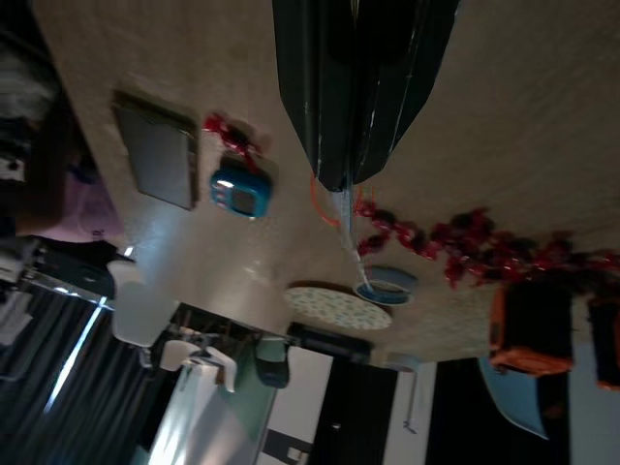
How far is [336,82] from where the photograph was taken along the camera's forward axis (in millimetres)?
69

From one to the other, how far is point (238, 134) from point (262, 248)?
239 mm

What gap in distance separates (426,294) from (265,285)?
0.943ft

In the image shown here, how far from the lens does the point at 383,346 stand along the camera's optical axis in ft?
2.846

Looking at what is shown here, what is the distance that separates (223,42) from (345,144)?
20.1 cm

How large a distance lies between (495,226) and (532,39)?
188 millimetres

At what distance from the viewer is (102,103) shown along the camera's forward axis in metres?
0.335

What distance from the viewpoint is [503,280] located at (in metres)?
0.415

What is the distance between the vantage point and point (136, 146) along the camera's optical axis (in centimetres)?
36.9

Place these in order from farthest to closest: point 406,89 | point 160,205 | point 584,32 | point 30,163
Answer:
point 30,163, point 160,205, point 584,32, point 406,89

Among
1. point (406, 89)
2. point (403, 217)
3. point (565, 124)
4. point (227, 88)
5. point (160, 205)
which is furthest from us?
point (160, 205)

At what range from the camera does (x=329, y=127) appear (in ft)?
0.257

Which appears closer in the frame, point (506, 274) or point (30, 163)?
point (506, 274)

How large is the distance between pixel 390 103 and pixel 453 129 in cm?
20.9

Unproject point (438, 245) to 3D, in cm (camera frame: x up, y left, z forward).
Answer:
(-0.1, -12.8, 39.2)

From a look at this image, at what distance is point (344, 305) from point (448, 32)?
24.41 inches

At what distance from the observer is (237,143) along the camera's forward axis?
12.86 inches

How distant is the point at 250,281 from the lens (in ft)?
2.304

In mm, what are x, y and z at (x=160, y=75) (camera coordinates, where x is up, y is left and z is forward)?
(126, 111, 286)

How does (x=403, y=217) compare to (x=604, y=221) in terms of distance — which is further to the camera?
(x=403, y=217)

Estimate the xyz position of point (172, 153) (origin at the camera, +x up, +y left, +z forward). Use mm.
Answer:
(85, 129, 363)

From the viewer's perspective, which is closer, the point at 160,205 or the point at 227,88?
the point at 227,88

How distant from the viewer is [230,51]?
0.249 m
